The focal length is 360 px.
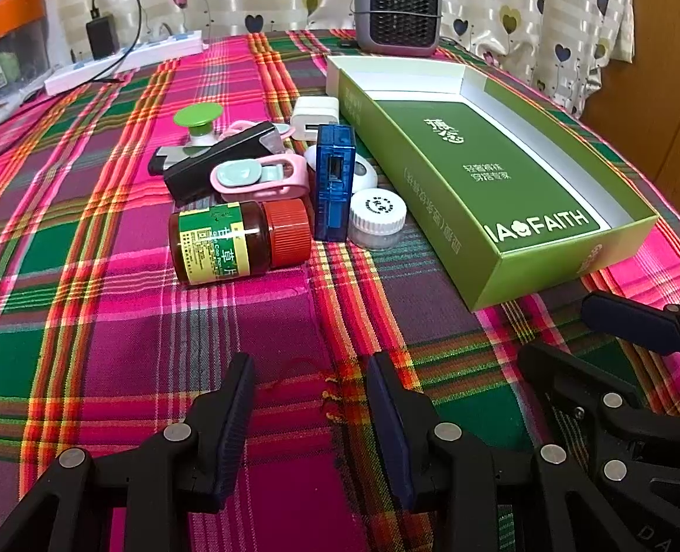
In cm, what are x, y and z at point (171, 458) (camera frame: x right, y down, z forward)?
(-3.6, 4.0, 6.5)

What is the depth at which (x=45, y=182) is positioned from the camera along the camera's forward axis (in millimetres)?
201

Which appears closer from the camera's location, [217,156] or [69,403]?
[69,403]

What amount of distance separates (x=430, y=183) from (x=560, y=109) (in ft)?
1.145

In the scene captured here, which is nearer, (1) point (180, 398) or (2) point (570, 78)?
(1) point (180, 398)

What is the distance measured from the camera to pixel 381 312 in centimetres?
14.7

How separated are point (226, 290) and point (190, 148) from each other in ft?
0.375

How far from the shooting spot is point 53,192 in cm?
19.3

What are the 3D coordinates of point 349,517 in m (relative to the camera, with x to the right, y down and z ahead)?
(0.005, 0.075, 0.094)

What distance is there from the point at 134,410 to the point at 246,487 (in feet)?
0.166

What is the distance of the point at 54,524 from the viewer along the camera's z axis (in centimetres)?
3.9

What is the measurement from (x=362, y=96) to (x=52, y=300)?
21.8 cm

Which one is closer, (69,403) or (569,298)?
(69,403)

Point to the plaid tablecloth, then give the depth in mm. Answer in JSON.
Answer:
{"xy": [17, 283], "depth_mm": 140}

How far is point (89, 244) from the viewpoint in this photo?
161mm

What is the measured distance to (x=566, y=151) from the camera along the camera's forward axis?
21.9 centimetres

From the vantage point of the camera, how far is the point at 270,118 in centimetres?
26.0

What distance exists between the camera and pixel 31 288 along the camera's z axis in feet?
0.455
